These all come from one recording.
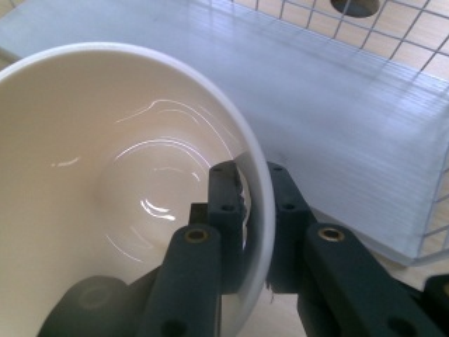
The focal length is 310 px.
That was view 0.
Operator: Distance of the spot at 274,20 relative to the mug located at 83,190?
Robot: 8.8 in
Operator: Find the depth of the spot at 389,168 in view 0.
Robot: 8.2 in
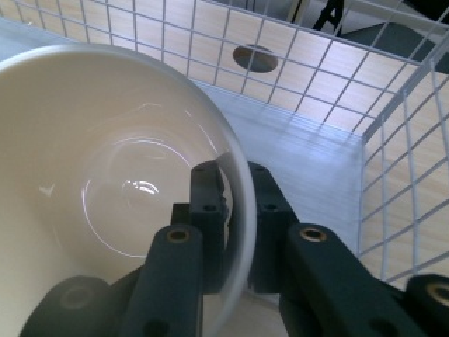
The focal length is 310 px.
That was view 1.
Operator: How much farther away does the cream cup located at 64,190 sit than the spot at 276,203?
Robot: 2.9 in
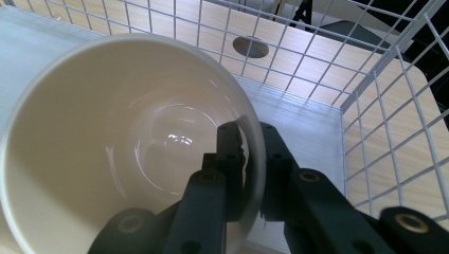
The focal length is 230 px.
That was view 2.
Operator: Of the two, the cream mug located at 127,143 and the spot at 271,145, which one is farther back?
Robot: the cream mug located at 127,143
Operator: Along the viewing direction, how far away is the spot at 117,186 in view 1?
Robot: 6.7 in
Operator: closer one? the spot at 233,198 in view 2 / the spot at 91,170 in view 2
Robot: the spot at 233,198 in view 2
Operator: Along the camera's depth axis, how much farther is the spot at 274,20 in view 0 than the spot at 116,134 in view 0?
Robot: 4.6 in
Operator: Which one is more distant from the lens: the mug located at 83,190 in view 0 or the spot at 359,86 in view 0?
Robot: the spot at 359,86 in view 0
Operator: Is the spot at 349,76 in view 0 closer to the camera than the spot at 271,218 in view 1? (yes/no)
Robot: no
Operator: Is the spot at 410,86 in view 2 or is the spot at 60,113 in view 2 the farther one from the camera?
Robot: the spot at 410,86 in view 2
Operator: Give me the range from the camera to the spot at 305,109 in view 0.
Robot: 9.1 in
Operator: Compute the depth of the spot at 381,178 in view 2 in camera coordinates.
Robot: 8.1 in
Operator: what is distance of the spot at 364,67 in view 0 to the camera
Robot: 10.0 in
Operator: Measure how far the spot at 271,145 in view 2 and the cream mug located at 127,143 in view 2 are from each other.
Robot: 4.7 in
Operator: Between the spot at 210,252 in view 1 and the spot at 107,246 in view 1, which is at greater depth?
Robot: the spot at 107,246 in view 1
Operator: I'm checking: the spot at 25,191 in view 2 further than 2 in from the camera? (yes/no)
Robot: yes
